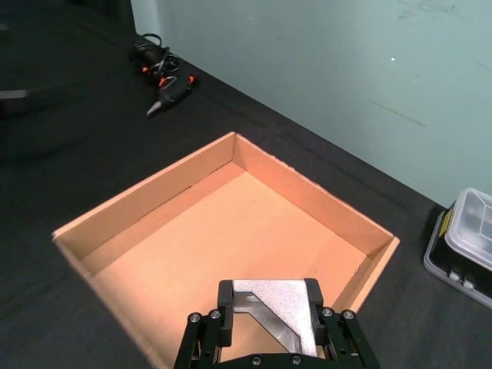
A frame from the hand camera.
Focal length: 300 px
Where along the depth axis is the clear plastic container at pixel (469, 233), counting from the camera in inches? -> 10.4 inches
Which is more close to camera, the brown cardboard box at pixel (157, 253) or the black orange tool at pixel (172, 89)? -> The brown cardboard box
